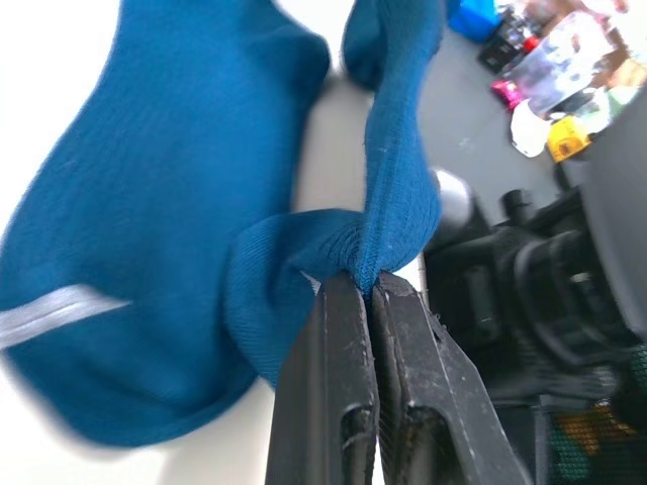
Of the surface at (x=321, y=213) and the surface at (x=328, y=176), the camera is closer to the surface at (x=321, y=213).
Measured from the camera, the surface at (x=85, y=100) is 13.8 centimetres away.
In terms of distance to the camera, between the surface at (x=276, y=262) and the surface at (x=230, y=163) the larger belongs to the surface at (x=230, y=163).
